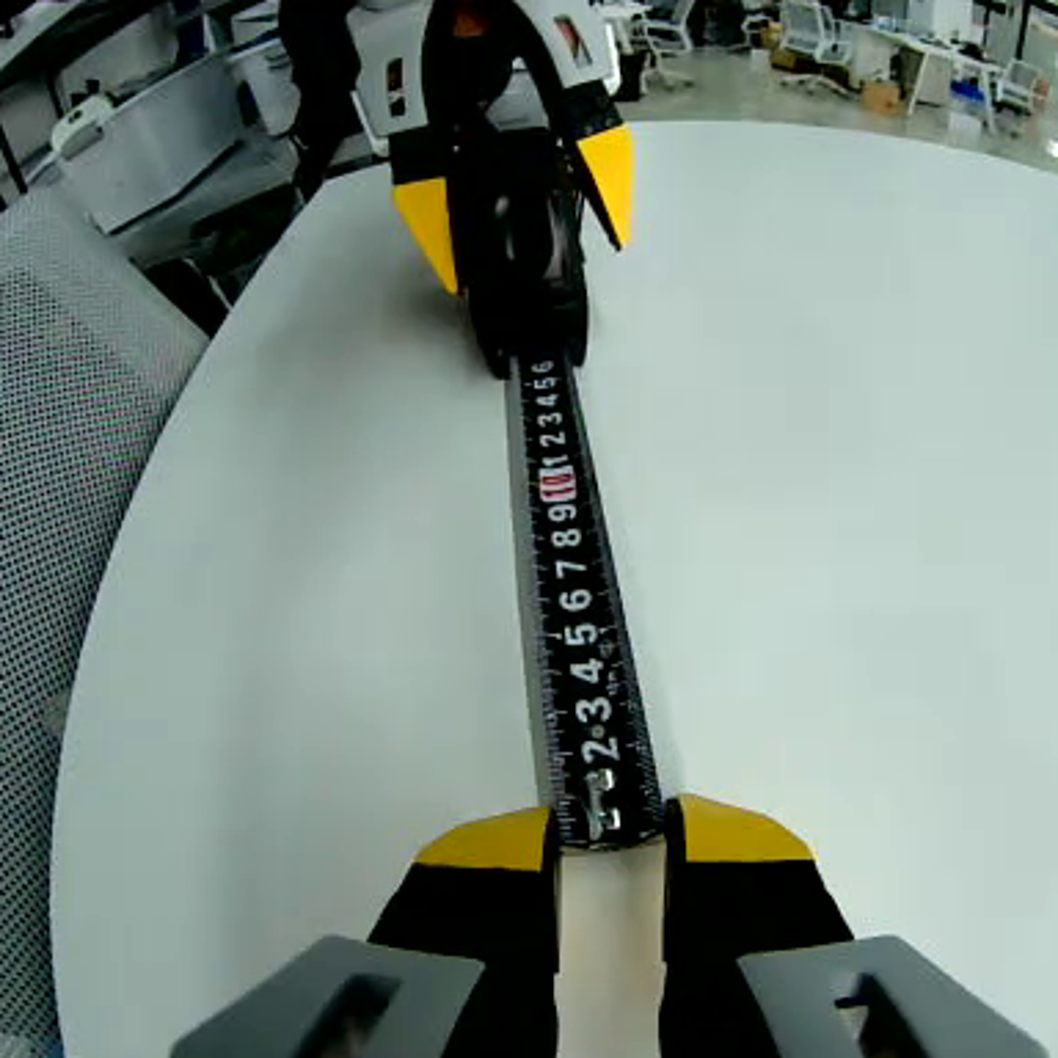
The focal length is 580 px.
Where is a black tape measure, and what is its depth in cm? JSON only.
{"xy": [604, 792], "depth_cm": 10.9}
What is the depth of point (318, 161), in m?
0.832
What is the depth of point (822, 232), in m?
0.277
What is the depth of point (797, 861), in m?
0.080
